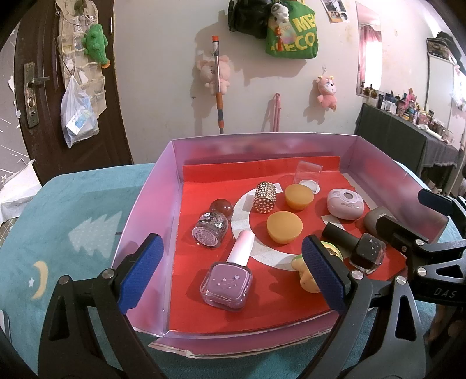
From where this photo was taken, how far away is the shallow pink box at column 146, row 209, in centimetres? That's 14.0cm.
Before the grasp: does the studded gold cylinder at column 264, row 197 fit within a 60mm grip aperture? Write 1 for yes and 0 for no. 1
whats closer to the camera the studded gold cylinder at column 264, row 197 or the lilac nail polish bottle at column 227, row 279 Looks like the lilac nail polish bottle.
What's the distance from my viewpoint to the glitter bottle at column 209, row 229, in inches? Estimated at 6.3in.
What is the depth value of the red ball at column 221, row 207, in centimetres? Maybe 18.9cm.
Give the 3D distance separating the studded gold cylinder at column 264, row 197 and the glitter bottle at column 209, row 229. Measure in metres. They're about 0.073m apart.
